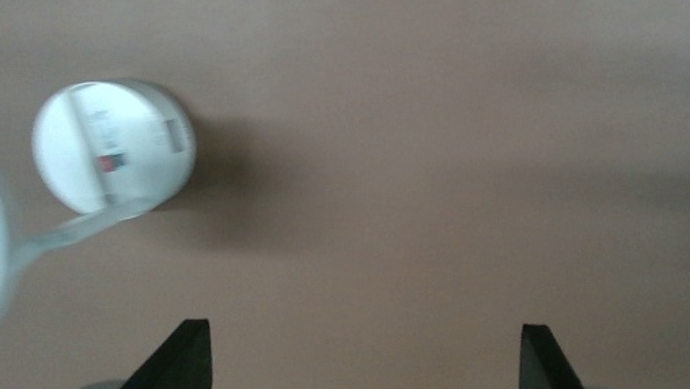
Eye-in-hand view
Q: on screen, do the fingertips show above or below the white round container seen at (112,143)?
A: Below.
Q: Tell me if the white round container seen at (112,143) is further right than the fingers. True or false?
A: False.
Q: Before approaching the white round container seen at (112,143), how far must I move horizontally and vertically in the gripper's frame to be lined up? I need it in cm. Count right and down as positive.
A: (-22.5, -4.9)
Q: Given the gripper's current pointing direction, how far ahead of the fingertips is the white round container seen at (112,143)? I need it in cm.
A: 26.9
